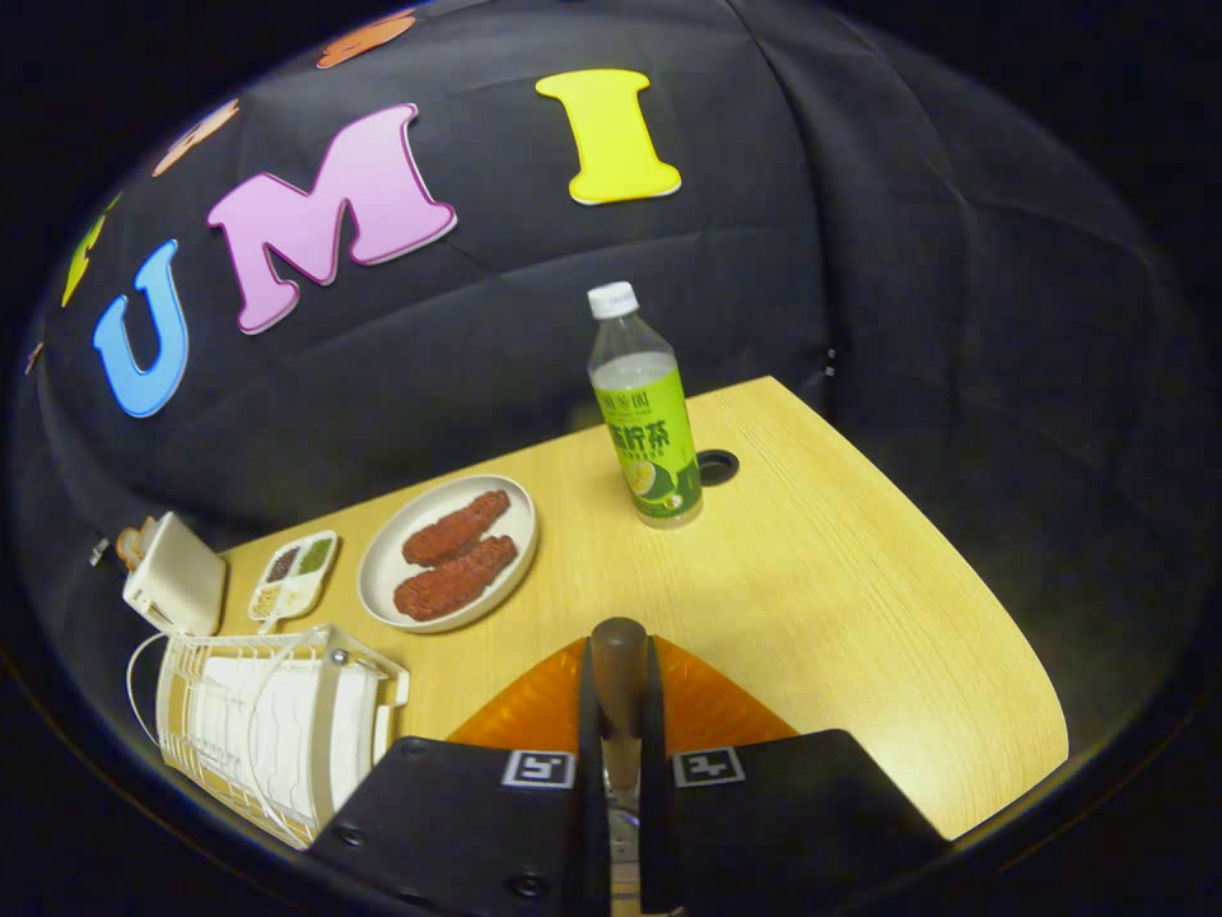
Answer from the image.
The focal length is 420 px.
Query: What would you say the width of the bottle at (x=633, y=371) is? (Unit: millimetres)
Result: roughly 54mm
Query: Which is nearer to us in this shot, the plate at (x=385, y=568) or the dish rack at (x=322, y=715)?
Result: the dish rack
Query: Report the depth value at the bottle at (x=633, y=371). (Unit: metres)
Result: roughly 0.251m
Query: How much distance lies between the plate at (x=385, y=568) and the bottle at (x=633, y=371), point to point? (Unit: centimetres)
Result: roughly 32.8cm
